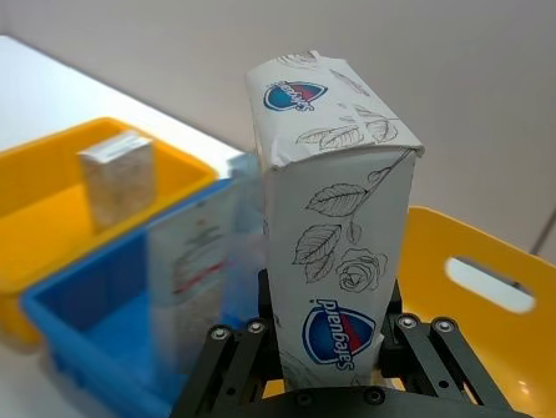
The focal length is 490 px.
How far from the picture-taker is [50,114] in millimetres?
753

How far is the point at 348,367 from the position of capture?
0.441 ft

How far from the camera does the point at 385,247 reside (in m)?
0.112

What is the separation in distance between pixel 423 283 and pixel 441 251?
0.055 meters

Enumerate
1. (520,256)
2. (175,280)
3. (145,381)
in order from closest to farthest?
1. (175,280)
2. (520,256)
3. (145,381)

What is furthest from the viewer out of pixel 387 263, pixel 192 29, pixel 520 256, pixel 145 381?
pixel 192 29

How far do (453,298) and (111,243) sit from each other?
0.998 feet

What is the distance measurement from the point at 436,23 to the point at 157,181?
35.3 centimetres

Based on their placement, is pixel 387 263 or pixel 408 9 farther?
pixel 408 9

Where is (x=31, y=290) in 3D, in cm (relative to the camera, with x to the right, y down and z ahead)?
(-18.3, 6.1, 37.3)

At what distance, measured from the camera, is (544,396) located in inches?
14.38

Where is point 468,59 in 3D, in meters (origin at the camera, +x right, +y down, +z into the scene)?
(0.174, -0.137, 0.442)

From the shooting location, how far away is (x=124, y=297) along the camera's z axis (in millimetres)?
456

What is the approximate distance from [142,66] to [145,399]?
59.2 centimetres

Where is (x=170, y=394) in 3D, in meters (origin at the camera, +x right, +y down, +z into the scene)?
(-0.081, 0.141, 0.369)

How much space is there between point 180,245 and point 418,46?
1.040ft

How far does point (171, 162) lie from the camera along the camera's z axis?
566mm

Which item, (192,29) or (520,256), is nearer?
(520,256)

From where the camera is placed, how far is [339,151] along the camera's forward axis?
102 mm

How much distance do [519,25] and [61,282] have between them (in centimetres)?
42.5

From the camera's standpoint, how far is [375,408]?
0.112m

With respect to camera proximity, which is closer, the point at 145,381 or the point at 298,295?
the point at 298,295

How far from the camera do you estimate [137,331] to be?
0.443m
